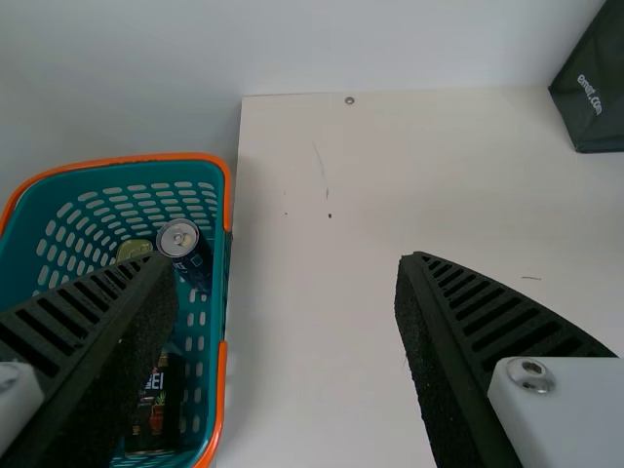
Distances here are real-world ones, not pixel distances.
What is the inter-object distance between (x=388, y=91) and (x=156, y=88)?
36.3 centimetres

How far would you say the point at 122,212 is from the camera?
0.581 meters

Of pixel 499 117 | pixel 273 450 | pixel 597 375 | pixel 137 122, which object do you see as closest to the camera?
pixel 597 375

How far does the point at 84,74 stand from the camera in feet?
1.845

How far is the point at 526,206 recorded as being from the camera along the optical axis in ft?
1.645

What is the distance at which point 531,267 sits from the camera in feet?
1.518

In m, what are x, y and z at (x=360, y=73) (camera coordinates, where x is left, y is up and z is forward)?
(-0.073, 0.234, 0.575)

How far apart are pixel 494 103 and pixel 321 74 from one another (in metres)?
0.271

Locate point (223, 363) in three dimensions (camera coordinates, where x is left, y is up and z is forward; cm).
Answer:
(8.5, -12.9, 36.3)

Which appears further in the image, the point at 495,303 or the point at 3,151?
the point at 3,151

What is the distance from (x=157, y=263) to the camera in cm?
11.1

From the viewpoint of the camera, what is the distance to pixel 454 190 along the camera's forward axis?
51.6 centimetres

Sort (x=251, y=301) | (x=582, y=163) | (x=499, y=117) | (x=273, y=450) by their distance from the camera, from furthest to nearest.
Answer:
(x=499, y=117) > (x=582, y=163) > (x=251, y=301) > (x=273, y=450)

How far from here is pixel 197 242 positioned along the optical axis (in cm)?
47.6

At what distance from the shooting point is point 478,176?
52.4cm

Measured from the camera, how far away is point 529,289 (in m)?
0.451

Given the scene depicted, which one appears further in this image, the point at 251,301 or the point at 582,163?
the point at 582,163

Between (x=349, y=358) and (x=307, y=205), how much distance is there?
0.203 metres

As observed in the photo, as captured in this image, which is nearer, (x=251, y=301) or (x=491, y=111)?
(x=251, y=301)

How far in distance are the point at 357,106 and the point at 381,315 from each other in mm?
324

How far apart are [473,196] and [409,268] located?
17.57 inches

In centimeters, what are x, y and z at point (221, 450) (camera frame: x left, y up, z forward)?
(9.2, -22.8, 38.5)

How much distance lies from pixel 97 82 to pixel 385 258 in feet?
1.650
